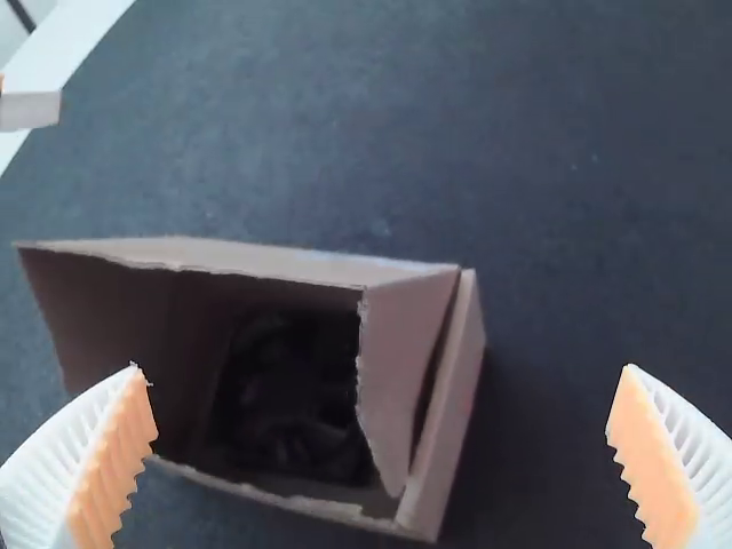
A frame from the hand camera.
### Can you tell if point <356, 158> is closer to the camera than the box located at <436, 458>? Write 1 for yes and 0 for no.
0

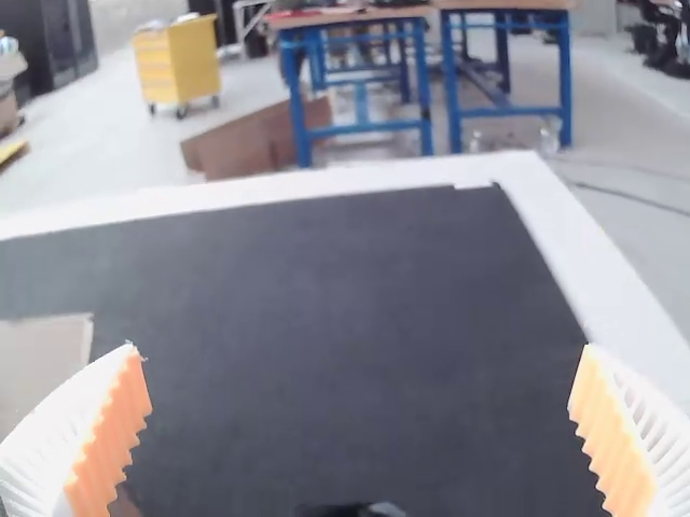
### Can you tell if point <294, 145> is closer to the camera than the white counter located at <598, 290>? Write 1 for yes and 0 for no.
0

